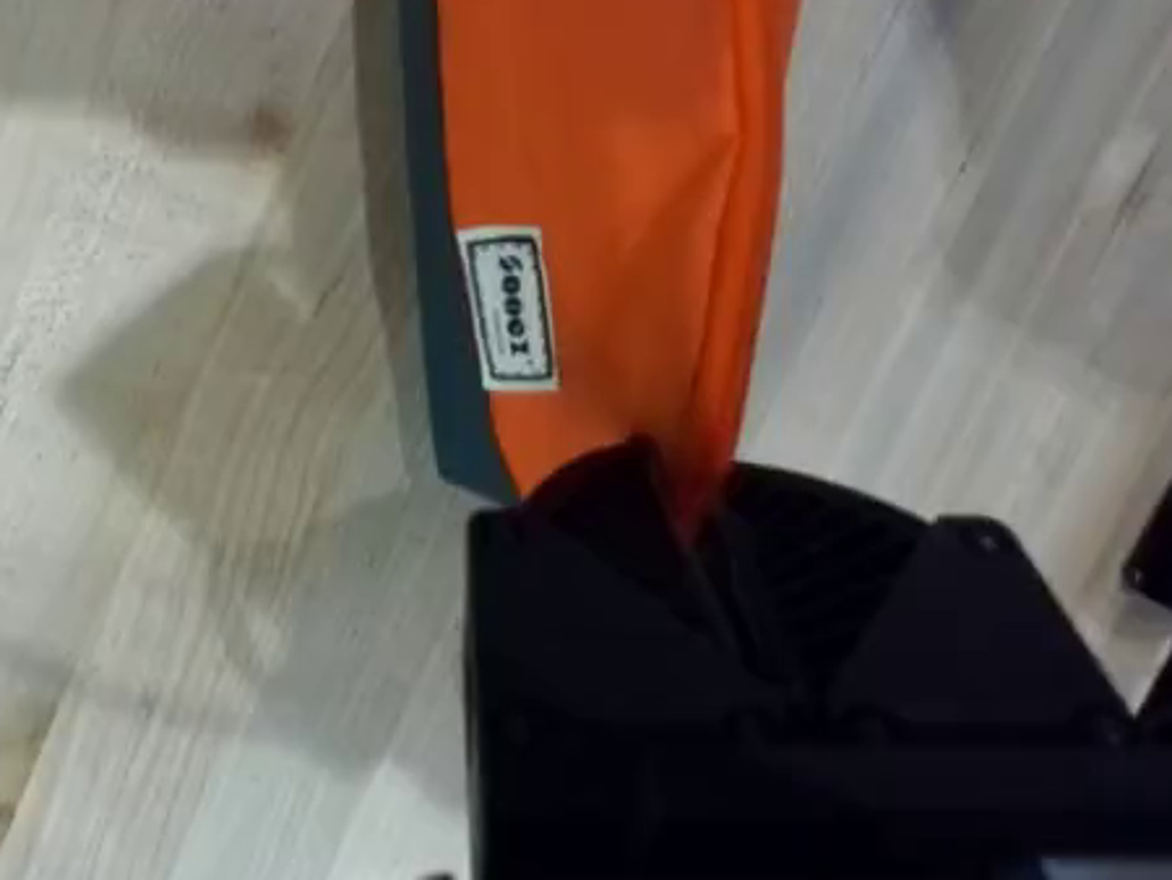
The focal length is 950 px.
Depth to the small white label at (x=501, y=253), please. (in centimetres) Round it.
roughly 21 cm
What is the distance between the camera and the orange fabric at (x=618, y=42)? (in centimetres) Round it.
roughly 19 cm
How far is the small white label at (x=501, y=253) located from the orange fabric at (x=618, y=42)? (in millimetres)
roughly 49 mm
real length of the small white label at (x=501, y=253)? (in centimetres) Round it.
roughly 4 cm
